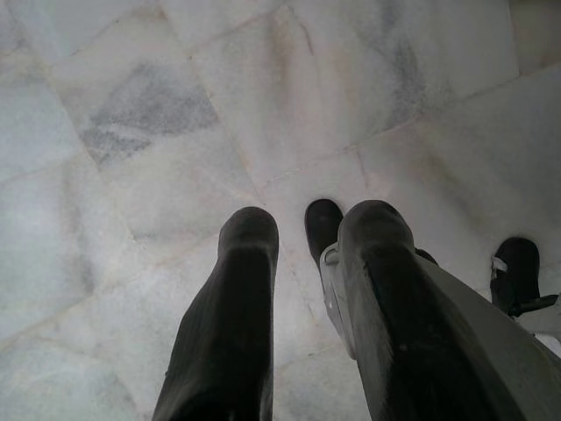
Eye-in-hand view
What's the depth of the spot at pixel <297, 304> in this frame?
63.3 cm
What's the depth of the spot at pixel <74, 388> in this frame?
67.1 cm
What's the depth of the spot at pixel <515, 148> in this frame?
60.0 cm
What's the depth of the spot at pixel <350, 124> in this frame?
61.2 cm
